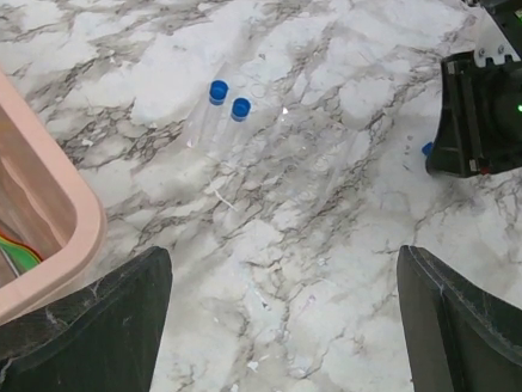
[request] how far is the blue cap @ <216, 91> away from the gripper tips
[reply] 25.3cm from the fingertips.
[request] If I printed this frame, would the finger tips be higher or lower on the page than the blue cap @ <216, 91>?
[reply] In the frame, the finger tips appear lower than the blue cap @ <216, 91>.
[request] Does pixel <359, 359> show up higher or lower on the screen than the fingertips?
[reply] In the camera image, pixel <359, 359> appears lower than the fingertips.
